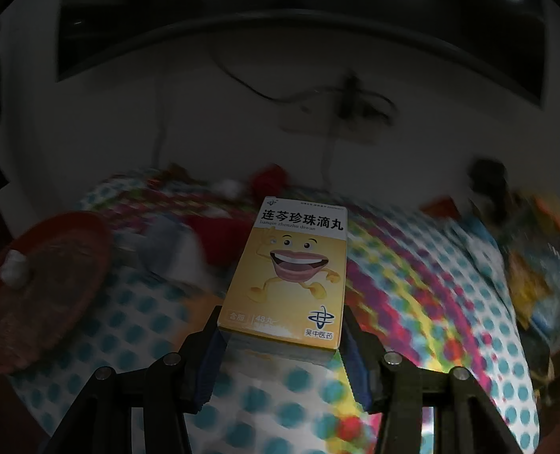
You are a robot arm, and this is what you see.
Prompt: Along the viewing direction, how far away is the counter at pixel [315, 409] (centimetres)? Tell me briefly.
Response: 17.2cm or so.

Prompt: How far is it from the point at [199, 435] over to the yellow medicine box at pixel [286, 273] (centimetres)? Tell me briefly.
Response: Roughly 17.3cm in a straight line.

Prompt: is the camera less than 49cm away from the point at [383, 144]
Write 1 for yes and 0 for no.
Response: 1

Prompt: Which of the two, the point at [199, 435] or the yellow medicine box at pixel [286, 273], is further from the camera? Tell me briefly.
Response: The point at [199, 435] is more distant.

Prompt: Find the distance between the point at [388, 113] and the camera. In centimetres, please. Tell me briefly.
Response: The point at [388, 113] sits about 35.1cm away.

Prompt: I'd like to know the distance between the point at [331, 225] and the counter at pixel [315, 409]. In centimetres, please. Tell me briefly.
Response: Around 16.6cm, point to point.

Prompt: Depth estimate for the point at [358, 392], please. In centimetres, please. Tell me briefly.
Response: Roughly 6.9cm from the viewpoint.

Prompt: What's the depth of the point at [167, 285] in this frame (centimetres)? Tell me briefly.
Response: 27.7cm, roughly.

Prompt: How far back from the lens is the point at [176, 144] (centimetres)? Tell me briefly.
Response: I'd estimate 45.8cm.

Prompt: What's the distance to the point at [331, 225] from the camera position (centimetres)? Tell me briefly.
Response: The depth is 12.8cm.

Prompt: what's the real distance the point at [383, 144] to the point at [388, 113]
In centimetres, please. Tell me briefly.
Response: Looks like 5.5cm.

